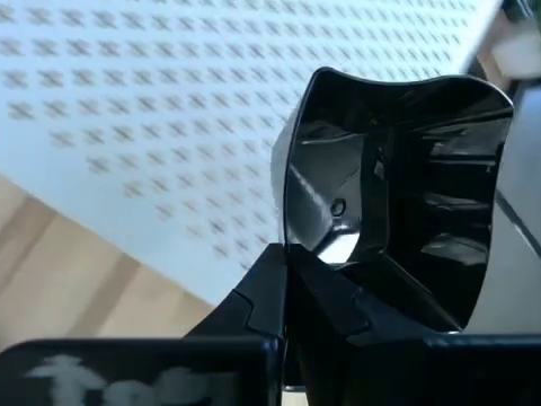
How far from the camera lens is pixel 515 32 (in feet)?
1.680

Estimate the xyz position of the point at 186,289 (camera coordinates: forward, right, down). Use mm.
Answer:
(162, -37, 38)

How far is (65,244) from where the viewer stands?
27.0 centimetres

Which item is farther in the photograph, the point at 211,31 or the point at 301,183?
the point at 211,31

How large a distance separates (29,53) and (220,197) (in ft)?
0.301

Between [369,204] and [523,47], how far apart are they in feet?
1.667

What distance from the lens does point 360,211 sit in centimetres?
15.1

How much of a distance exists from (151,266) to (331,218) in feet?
0.255

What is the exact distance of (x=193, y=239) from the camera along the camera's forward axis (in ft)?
0.533

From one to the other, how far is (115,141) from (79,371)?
0.410 ft

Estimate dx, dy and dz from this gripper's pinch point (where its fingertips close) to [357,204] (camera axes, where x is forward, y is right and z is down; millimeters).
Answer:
(41, 28, -17)

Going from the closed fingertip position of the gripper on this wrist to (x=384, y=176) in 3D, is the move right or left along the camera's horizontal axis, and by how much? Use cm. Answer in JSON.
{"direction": "right", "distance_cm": 4.1}

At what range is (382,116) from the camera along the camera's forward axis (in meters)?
0.141

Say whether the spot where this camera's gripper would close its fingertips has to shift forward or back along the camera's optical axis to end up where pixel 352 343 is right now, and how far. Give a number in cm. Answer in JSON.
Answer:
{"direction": "back", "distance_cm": 5.3}

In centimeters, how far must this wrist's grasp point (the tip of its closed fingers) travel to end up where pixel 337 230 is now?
4.2

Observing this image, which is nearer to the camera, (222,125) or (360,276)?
(360,276)

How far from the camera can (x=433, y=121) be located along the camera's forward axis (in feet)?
0.471

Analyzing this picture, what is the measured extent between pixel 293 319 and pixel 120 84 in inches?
4.51

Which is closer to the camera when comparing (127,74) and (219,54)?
(127,74)

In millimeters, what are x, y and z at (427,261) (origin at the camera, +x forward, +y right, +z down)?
(148, 63, 23)

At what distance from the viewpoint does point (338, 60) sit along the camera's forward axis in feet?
0.665

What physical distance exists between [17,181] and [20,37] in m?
0.052

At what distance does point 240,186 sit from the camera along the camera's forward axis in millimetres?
174

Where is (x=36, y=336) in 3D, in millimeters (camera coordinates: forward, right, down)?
(261, -171, 98)

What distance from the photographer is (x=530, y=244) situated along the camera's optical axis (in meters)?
2.313
